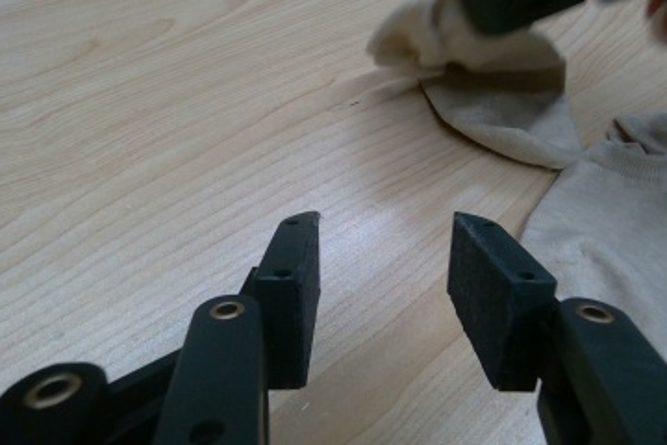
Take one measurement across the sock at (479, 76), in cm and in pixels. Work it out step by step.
True size ≈ 11.4 cm
Opposite edges: (375, 32), (569, 115)
Size in pixels = √((569 − 375)² + (115 − 32)²) = 211 px
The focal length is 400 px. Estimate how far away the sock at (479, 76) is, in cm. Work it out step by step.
Depth = focal length × true size / size in pixels = 400 × 11.4 / 211 = 21.6 cm
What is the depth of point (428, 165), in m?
0.189
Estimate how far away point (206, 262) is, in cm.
15.3
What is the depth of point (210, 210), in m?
0.165
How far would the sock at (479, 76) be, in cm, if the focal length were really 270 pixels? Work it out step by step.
Depth = focal length × true size / size in pixels = 270 × 11.4 / 211 = 14.6 cm
